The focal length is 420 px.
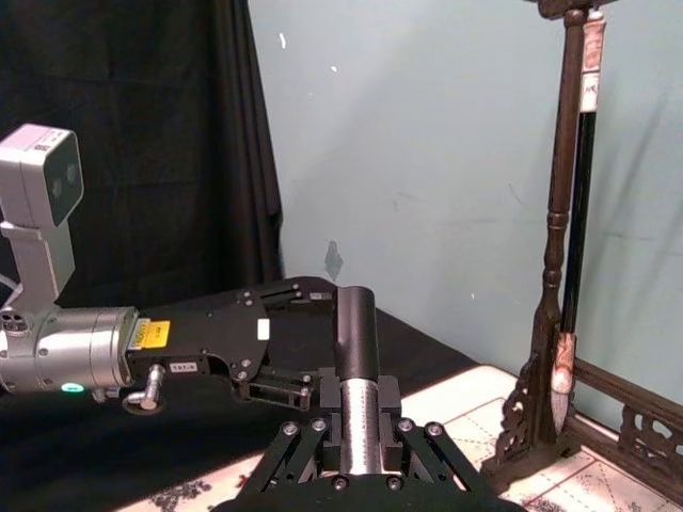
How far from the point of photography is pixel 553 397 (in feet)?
0.914

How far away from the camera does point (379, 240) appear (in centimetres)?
62.4

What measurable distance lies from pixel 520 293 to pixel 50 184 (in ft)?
1.327

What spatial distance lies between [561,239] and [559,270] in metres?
0.022

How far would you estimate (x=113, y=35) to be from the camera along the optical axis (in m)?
0.710

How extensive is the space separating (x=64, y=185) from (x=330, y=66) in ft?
1.667

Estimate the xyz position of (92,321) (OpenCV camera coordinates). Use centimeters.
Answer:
(-16.6, 4.4, 28.0)

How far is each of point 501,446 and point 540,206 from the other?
218 millimetres

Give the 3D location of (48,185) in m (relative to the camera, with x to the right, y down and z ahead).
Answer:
(-0.140, -0.034, 0.200)

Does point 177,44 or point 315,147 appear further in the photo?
point 177,44

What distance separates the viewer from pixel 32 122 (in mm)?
659

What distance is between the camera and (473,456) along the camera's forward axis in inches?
13.58

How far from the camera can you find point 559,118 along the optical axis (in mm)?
254

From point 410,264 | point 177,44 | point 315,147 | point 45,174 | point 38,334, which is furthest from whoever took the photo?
point 177,44

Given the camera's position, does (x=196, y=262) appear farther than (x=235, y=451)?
Yes

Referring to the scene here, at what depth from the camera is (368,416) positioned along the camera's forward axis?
0.151 m

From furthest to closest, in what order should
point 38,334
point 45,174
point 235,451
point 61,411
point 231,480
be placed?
point 61,411 → point 235,451 → point 231,480 → point 38,334 → point 45,174

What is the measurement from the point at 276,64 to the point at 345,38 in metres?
0.231

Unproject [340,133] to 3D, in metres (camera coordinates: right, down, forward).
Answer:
(0.003, -0.190, 0.651)

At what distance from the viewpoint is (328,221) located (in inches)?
29.02

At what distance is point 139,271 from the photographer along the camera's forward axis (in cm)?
79.0

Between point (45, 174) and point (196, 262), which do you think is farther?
point (196, 262)

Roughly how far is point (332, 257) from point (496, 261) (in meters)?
0.353
